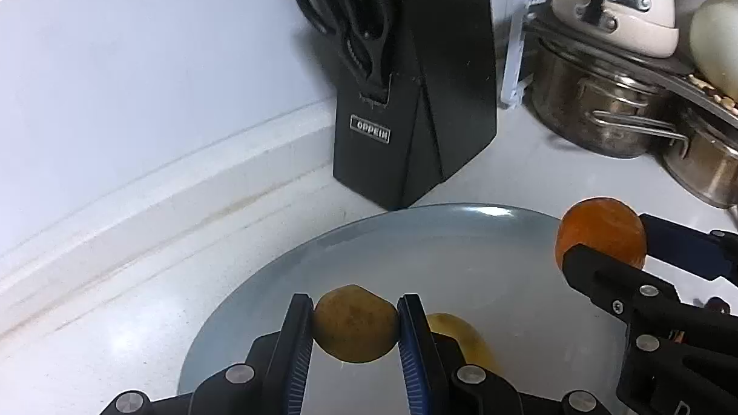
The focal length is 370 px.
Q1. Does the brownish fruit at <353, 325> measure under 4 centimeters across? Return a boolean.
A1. True

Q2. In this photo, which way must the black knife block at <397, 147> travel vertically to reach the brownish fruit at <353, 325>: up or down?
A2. down

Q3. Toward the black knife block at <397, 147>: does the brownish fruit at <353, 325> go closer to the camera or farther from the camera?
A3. farther

